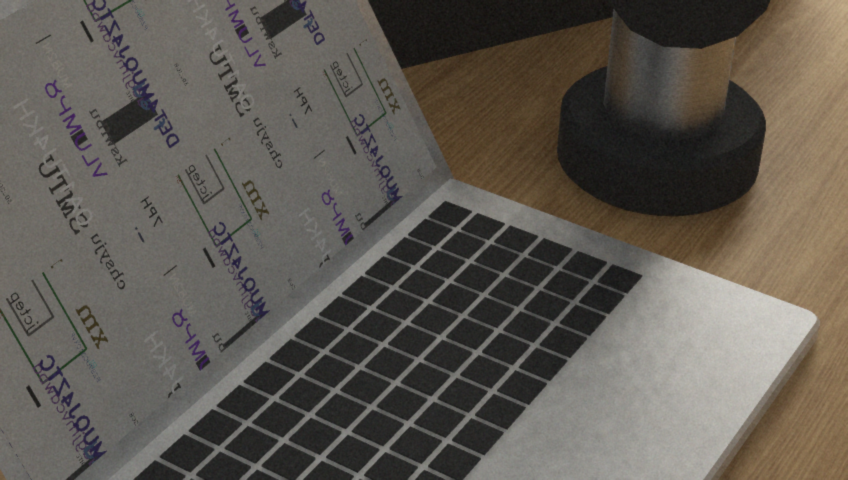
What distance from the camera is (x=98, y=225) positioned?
694 mm

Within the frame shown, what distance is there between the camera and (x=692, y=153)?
847mm

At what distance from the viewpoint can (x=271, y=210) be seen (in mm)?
767

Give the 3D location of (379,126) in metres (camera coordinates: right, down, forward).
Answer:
(-0.022, -0.056, 0.829)

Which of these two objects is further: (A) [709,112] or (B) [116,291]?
(A) [709,112]

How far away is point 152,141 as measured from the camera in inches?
28.41

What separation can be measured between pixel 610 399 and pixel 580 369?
23 mm

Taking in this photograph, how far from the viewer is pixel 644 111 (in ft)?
2.794

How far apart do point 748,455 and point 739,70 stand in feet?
1.095

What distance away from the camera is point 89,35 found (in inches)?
27.77

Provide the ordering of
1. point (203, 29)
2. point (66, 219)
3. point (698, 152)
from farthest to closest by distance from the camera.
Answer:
point (698, 152)
point (203, 29)
point (66, 219)

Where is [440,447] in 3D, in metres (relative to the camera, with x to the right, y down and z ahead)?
(0.007, 0.087, 0.699)

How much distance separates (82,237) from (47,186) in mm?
26

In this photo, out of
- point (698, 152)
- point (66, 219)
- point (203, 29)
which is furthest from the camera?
point (698, 152)

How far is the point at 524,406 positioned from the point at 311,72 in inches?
7.75

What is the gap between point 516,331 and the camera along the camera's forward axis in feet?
2.499

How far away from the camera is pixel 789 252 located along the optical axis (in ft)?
2.754

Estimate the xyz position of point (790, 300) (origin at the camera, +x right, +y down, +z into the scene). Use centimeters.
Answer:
(17.7, 2.9, 80.7)

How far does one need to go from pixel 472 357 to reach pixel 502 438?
0.177 ft

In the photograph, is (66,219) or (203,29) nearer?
(66,219)

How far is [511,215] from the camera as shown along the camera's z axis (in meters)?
0.838
